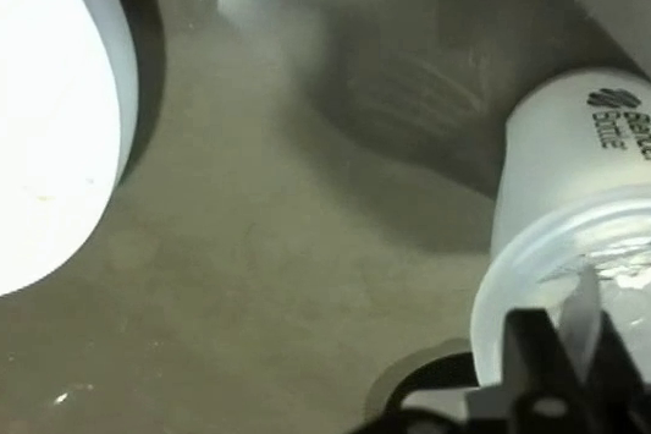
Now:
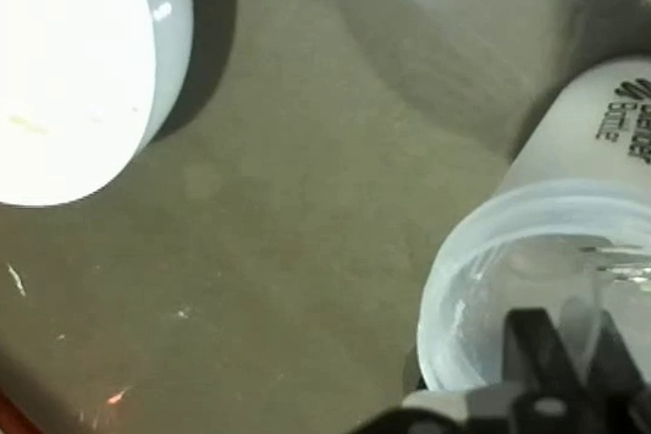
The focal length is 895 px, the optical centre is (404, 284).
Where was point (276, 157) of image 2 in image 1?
[216, 212]
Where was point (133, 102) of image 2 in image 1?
[89, 171]
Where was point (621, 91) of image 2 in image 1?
[593, 102]
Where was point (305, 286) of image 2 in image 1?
[255, 341]
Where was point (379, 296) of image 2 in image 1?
[335, 338]
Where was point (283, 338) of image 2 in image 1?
[233, 398]
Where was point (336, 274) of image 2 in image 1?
[288, 323]
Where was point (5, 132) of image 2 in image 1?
out of view
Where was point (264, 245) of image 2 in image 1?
[206, 305]
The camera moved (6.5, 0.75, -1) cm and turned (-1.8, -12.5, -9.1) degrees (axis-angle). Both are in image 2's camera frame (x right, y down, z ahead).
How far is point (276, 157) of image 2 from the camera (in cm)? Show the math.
Same point in image 1: (216, 212)
Lens distortion: small
Without the rotation = (216, 212) rotated by (1.8, 12.5, 9.1) degrees = (429, 172)
Disparity in x = 429 - 276 = 153 px
Pixels from centre = 429 - 404 = 25 px
Depth = (focal length × move right - pixels from centre × move ahead) / disparity = (895 × 6.5 - 25 × (-1)) / 153 = (5817.5 - (-25)) / 153 = 5842.5 / 153 = 38.2 cm
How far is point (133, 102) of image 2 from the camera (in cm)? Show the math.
Same point in image 1: (89, 171)
Lens distortion: small
Without the rotation = (89, 171) rotated by (1.8, 12.5, 9.1) degrees = (317, 117)
Disparity in x = 317 - 133 = 184 px
Pixels from centre = 317 - 404 = -87 px
Depth = (focal length × move right - pixels from centre × move ahead) / disparity = (895 × 6.5 - (-87) × (-1)) / 184 = (5817.5 - 87) / 184 = 5730.5 / 184 = 31.1 cm
